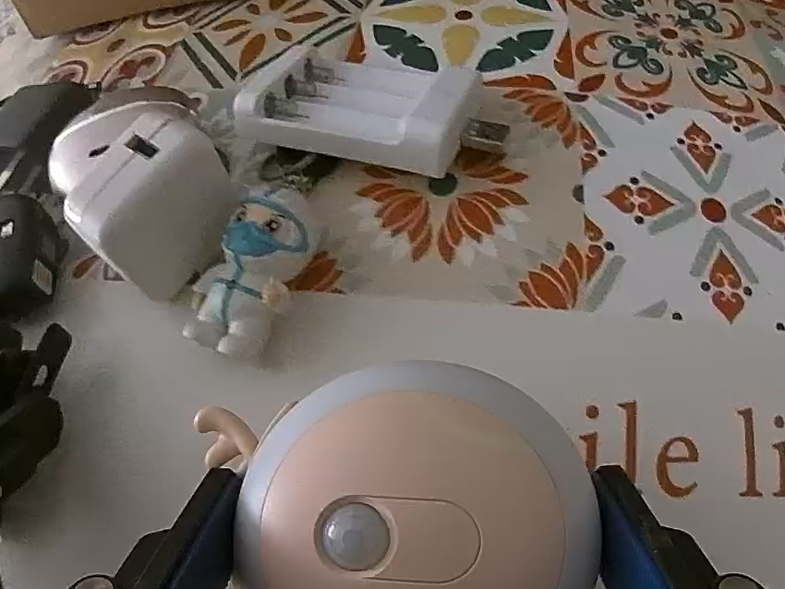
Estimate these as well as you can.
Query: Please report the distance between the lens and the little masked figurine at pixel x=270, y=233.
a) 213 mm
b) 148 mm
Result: b)
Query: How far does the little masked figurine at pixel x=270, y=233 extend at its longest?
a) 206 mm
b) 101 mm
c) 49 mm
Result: c)
